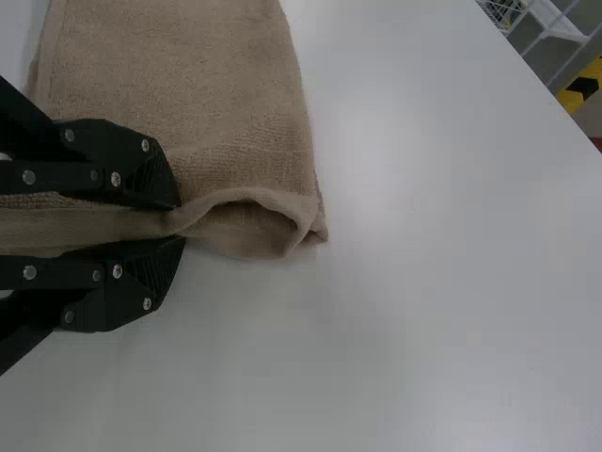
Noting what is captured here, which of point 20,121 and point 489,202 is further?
point 489,202

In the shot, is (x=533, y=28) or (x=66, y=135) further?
(x=533, y=28)

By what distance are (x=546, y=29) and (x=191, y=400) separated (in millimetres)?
2128

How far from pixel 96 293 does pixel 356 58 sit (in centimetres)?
32.6

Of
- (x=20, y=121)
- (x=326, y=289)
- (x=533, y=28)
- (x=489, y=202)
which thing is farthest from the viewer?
(x=533, y=28)

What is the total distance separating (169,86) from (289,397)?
0.215 metres

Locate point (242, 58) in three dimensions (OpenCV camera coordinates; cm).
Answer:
(-5.0, -13.0, 29.1)

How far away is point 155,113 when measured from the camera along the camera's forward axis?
0.752ft

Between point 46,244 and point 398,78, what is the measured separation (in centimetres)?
32.8

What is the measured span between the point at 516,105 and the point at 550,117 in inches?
1.85

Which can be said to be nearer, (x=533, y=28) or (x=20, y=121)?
(x=20, y=121)

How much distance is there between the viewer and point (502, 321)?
9.64 inches

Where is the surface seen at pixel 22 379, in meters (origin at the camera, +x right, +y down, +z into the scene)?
(-0.116, 0.064, 0.150)

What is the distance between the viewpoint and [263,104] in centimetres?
25.9

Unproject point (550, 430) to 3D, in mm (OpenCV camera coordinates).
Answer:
(142, 120, 213)

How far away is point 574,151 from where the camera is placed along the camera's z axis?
396mm

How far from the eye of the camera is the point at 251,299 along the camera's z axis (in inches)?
7.85

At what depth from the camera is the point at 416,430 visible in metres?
0.189

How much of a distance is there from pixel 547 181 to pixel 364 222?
219mm

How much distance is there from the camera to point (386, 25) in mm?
421

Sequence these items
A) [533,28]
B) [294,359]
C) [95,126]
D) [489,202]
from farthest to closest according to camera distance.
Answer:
1. [533,28]
2. [489,202]
3. [294,359]
4. [95,126]

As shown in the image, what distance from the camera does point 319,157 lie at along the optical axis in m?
0.274

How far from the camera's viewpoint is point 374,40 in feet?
1.297
